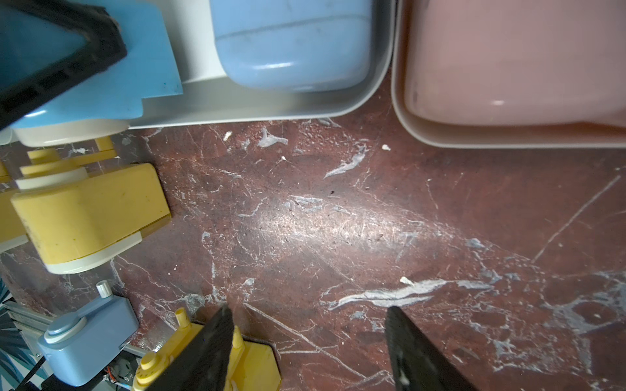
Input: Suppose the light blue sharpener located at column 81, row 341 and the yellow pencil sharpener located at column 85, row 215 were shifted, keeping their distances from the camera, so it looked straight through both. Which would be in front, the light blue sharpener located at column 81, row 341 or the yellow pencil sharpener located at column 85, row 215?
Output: the yellow pencil sharpener
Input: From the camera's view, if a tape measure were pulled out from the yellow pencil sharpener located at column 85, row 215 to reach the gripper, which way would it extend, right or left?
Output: right
